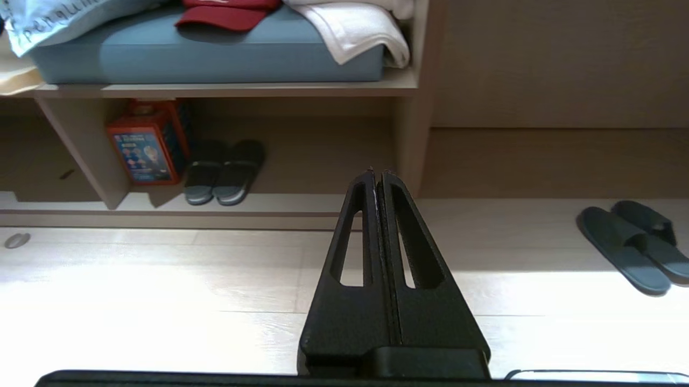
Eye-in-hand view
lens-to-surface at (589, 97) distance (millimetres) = 1246
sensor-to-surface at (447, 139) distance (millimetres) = 1295
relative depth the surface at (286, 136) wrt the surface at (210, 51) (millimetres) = 522
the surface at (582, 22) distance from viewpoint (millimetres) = 1087
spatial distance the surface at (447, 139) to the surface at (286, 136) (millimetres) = 585
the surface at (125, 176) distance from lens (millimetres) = 1002
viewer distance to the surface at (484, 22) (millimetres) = 1096
